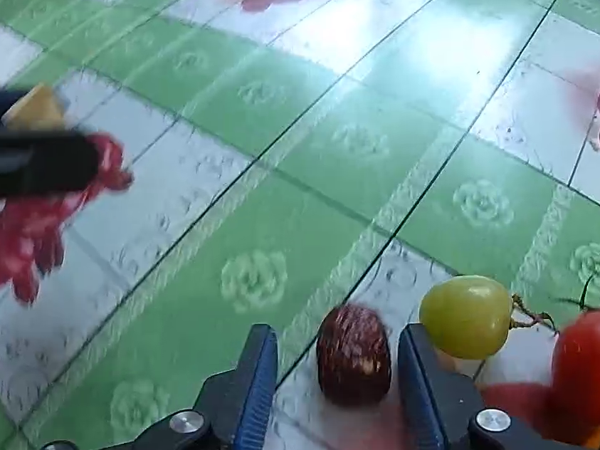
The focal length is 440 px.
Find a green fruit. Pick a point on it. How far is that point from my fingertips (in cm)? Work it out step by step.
Where the fingertips would meet: at (332, 348), depth ≈ 12.9 cm
Green fruit: at (466, 314), depth ≈ 11.0 cm
Forward = object depth − fingertip depth = 11.0 − 12.9 = -1.9 cm
Right of the fingertips ≈ 3.5 cm
Down from the fingertips ≈ -1.4 cm
Distance = √(forward² + right² + down²) = √((-1.9)² + 3.5² + (-1.4)²) = 4.2 cm
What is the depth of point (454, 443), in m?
0.072
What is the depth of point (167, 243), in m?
0.150
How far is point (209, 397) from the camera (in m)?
0.086
